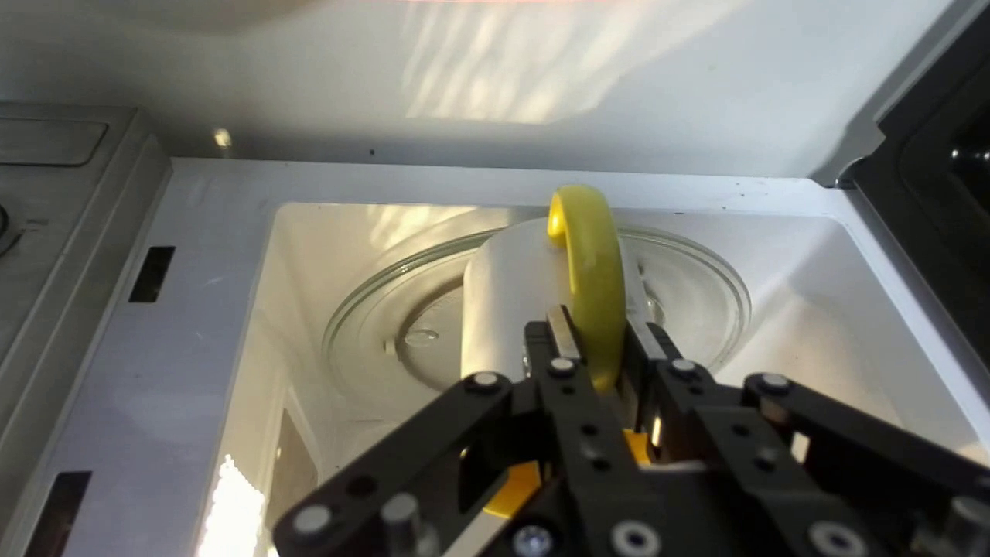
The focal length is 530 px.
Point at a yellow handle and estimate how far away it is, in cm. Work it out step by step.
Position in the image: (578, 225)
Endpoints: (568, 185), (620, 365)
Apparent span = sqrt((620 - 568)^2 + (365 - 185)^2) = 187 px
True span: about 6.2 cm
Distance from the camera = focal length * true span / apparent span = 530 * 6.2 / 187 = 17.6 cm
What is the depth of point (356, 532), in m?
0.08
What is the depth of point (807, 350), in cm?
31.3
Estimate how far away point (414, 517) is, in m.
0.08
